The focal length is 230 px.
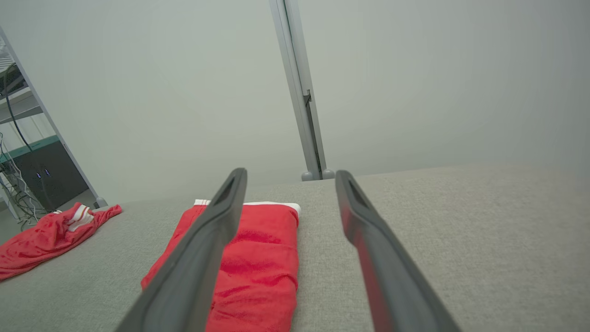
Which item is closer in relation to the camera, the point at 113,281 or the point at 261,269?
the point at 261,269

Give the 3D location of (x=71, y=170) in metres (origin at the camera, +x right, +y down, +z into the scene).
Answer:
(-1.721, 0.052, 1.678)

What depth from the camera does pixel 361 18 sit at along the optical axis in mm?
532

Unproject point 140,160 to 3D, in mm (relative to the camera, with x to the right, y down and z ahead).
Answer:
(-583, -15, 846)

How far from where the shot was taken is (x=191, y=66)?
2.167 feet

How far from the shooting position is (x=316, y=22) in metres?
0.555

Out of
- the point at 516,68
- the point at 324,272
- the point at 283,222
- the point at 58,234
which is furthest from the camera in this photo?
the point at 516,68

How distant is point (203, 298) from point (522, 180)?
0.430m

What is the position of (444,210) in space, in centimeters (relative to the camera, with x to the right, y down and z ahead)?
(19.2, 5.9, 28.5)

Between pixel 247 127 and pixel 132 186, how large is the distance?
595 mm

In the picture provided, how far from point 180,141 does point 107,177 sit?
43.5cm

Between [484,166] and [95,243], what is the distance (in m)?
0.694

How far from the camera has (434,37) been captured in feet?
1.702

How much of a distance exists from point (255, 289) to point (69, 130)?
3.599ft

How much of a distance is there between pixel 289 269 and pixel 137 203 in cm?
50.9

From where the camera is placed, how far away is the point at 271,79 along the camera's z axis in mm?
637

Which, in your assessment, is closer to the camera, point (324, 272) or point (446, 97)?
point (324, 272)

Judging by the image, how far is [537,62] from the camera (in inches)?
19.49

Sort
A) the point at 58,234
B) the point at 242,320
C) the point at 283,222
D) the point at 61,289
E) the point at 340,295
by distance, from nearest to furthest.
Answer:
the point at 242,320, the point at 340,295, the point at 283,222, the point at 61,289, the point at 58,234

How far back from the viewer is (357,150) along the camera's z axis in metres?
0.675

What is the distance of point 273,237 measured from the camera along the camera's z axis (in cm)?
24.7

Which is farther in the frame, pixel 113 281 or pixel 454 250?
pixel 113 281

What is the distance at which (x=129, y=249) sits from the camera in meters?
0.353
